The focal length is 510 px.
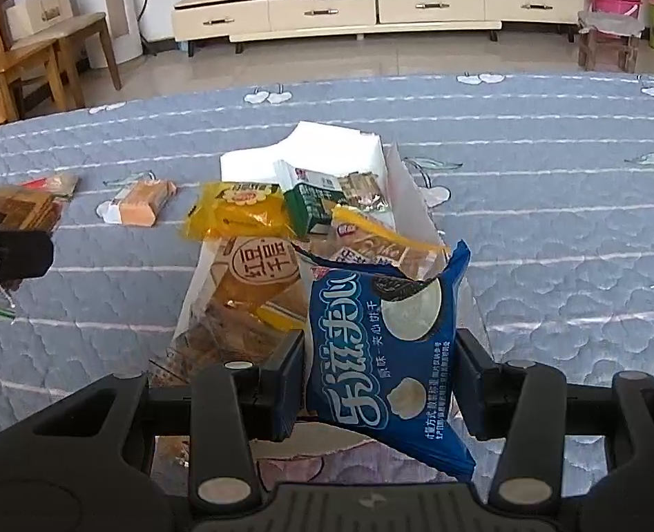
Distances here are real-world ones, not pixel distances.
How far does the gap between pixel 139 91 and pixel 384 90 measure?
1.897 metres

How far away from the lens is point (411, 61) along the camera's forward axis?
2.211 meters

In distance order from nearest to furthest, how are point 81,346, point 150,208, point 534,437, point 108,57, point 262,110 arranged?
point 534,437, point 81,346, point 150,208, point 262,110, point 108,57

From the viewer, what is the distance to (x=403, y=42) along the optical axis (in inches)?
96.50

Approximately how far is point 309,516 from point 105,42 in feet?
8.194

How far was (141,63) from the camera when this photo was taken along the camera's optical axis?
99.84 inches

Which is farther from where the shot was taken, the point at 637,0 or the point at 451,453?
the point at 637,0

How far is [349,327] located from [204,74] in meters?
2.454

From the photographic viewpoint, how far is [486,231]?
399 millimetres

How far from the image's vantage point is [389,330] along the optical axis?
0.389ft

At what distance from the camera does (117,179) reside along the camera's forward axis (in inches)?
21.31

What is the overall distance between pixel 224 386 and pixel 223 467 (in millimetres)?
25

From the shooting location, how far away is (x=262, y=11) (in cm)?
234.6

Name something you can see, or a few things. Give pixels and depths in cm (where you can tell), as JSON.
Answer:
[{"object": "white box", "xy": [331, 144]}, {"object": "low TV cabinet", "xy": [373, 2], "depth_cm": 229.2}, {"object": "blue cookie packet", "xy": [390, 354], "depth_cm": 11.8}]

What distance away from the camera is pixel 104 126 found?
67.0 centimetres

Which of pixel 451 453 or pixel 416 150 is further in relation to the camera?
pixel 416 150

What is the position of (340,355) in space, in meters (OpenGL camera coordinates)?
(0.003, -0.021, -0.121)

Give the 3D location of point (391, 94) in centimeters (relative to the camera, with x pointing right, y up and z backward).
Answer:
(8.0, 22.1, -63.5)
